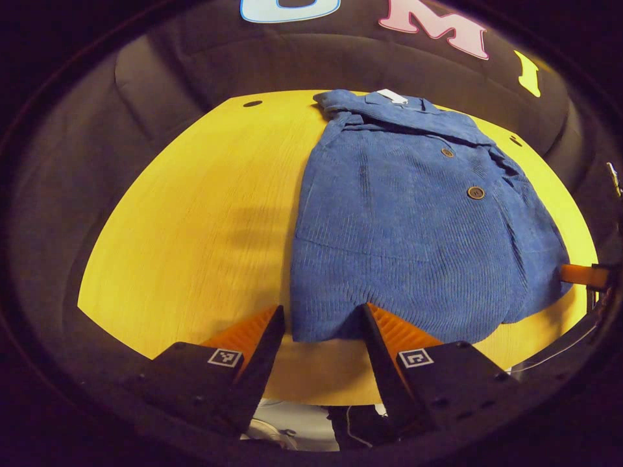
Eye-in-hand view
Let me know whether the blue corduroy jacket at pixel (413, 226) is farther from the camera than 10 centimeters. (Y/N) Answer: Y
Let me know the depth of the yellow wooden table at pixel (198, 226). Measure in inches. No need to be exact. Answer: 8 inches
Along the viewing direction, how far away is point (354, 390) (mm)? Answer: 111 millimeters
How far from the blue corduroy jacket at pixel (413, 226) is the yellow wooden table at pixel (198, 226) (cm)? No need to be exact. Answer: 23 centimeters
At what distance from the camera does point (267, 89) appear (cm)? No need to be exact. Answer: 46 centimeters
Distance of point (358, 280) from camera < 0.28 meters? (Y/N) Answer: Y
